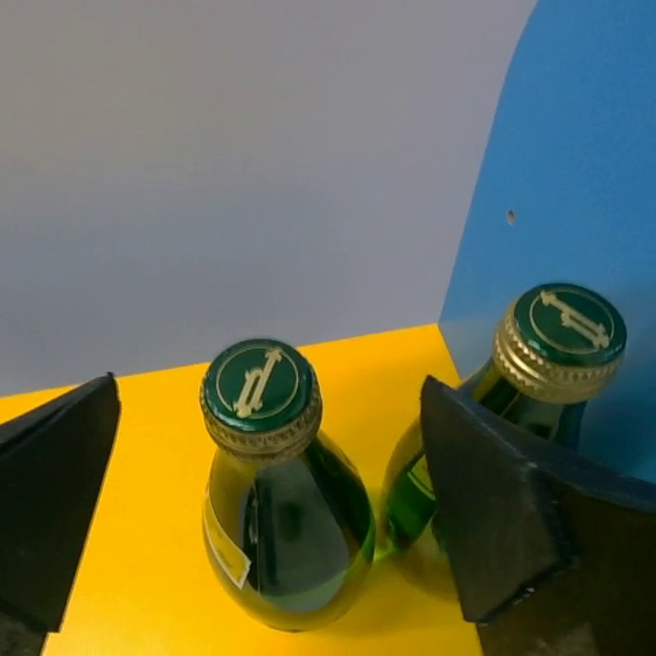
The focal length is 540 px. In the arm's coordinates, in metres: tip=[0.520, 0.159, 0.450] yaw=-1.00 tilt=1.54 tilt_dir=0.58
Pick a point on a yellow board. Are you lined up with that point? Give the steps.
Yellow board: pixel (148, 595)
Spot straight below the gripper: (303, 550)
Error right in the picture ~ -0.077 m
Error up in the picture ~ -0.022 m
Picture right, in the arm's axes = (cos(yaw), sin(yaw)) = (cos(-1.00), sin(-1.00)) = (0.540, -0.841)
Picture up, in the arm's axes = (-sin(yaw), cos(yaw)) = (0.841, 0.540)
Move = error right * picture right + error up * picture up = -0.077 * (0.540, -0.841) + (-0.022) * (0.841, 0.540) = (-0.060, 0.053) m
New position = tip + move = (0.520, 0.159) + (-0.060, 0.053) = (0.460, 0.212) m
Distance to move = sqrt((-0.060)**2 + 0.053**2) = 0.080 m
Lined up (within 0.02 m)? 0.080 >= 0.02, so no
